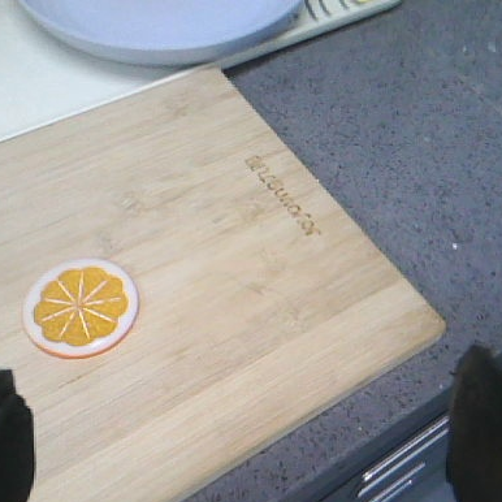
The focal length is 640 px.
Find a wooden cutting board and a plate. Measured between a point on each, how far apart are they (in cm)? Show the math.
Wooden cutting board: pixel (275, 308), depth: about 33.4 cm
Plate: pixel (128, 31), depth: about 46.8 cm
Gap in the image plane: about 22.2 cm
Depth gap = 46.8 - 33.4 = 13.4 cm
Straight-line distance = sqrt(gap in the image plane^2 + depth gap^2) = sqrt(22.2^2 + 13.4^2) = 25.9 cm
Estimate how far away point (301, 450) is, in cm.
30.6
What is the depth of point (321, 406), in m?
0.31
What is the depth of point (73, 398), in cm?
30.3
